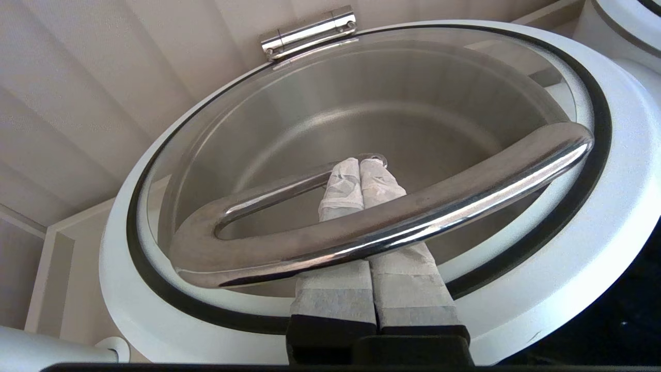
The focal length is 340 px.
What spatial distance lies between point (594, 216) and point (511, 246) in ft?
0.10

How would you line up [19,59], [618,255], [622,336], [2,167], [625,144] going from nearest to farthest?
[618,255], [625,144], [622,336], [19,59], [2,167]

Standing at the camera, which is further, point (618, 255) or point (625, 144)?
point (625, 144)

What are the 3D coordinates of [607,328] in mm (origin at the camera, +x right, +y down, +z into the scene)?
(225, 111, 270)

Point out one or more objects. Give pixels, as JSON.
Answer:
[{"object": "steel loop handle", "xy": [361, 227]}]

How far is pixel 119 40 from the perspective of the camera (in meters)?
0.36

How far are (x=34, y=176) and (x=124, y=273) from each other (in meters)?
0.38

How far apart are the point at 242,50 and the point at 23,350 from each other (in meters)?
0.35

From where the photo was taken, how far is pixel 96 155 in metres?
0.43

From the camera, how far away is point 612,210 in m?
0.12

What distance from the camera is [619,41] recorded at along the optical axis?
0.28 m

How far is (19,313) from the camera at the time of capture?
16.03 inches

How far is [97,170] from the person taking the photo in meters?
0.45

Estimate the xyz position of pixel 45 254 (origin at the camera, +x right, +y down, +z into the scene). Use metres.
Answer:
(-0.367, 0.081, 0.427)

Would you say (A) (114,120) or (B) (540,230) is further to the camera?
(A) (114,120)

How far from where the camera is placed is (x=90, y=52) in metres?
0.36

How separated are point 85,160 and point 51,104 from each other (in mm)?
82

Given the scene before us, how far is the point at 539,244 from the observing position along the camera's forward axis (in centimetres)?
12.2
